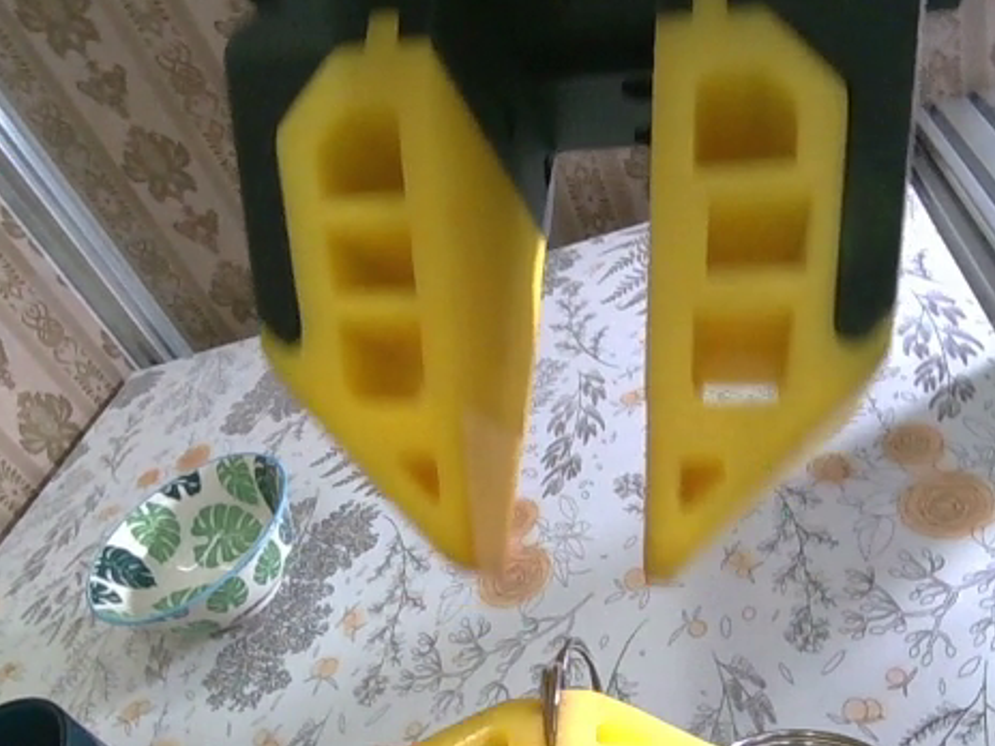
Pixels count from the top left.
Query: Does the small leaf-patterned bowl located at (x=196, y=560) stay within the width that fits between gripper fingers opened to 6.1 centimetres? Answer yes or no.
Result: No.
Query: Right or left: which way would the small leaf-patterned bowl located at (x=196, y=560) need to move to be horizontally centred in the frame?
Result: Right.
